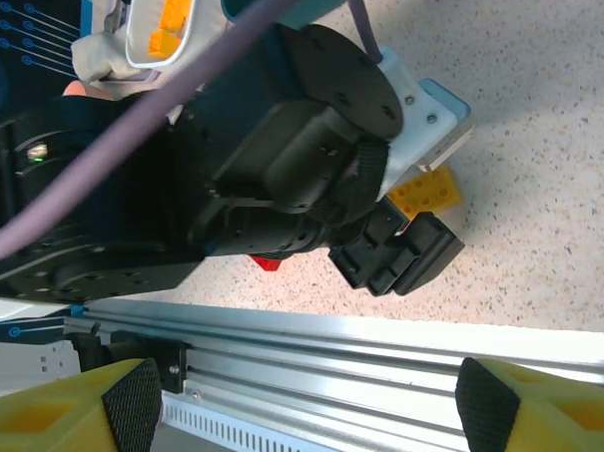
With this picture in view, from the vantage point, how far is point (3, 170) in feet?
0.440

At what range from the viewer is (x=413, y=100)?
0.220 meters

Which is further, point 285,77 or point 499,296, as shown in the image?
point 499,296

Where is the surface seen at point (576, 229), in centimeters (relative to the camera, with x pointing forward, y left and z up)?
(27.6, -19.6, -0.3)

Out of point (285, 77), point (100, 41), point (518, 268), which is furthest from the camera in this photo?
point (100, 41)

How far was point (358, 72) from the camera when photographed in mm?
158

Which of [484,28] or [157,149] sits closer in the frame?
[157,149]

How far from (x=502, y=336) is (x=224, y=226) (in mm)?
244

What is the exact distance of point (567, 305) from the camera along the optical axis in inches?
10.85

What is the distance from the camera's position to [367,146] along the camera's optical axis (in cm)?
14.4

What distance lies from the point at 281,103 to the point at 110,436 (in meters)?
0.098

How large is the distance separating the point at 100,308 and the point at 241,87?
70.2cm

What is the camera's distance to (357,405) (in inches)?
14.63

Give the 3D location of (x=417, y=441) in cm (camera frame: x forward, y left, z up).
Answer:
(33.3, -10.0, -18.7)

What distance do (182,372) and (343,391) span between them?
25.8 centimetres

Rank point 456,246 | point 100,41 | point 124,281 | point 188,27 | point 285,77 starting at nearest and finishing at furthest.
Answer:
point 285,77, point 124,281, point 456,246, point 188,27, point 100,41

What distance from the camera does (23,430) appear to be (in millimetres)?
66

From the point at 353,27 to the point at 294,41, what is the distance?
0.310 meters

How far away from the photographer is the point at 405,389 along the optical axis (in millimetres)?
343

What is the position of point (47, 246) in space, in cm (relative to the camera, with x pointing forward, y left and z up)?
(12.4, 8.2, -0.7)

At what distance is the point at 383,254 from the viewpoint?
0.254 metres

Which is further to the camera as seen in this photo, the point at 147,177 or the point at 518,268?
the point at 518,268

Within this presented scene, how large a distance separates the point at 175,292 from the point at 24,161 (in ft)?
1.495
